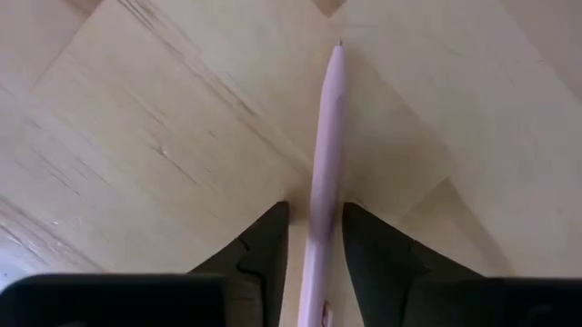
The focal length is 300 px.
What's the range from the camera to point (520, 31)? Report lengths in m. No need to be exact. 0.10 m
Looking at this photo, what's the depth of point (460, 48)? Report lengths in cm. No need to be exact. 10 cm
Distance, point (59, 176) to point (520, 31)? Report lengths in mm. 166 mm
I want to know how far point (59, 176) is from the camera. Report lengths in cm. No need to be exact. 10 cm
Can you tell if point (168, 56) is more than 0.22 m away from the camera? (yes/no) no
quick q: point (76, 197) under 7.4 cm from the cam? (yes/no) no
